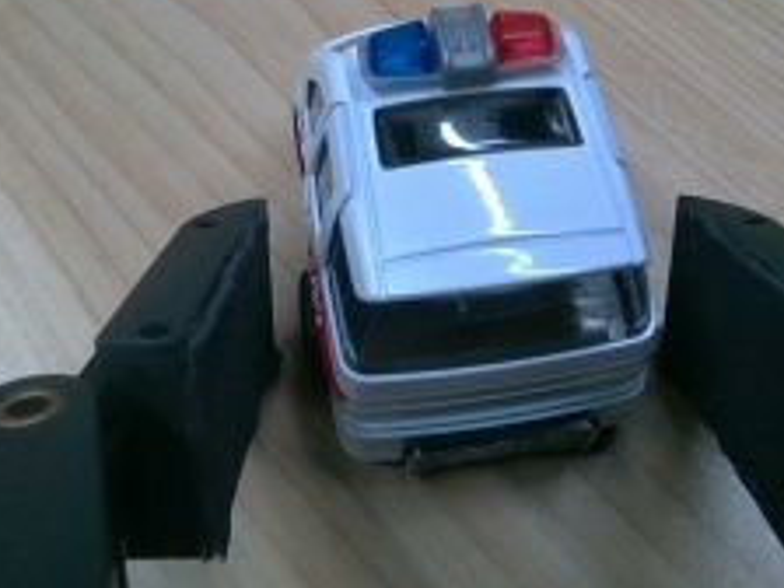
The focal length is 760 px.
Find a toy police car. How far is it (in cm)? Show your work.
Location: (481, 320)
Endpoints: (309, 254), (635, 214)
Apparent size = √((635 - 309)² + (254 - 214)²) = 328 px
Actual size ≈ 3.6 cm
Depth = focal length × actual size / apparent size = 760 × 3.6 / 328 = 8.3 cm
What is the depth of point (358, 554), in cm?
9.3
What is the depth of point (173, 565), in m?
0.093
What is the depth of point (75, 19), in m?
0.140
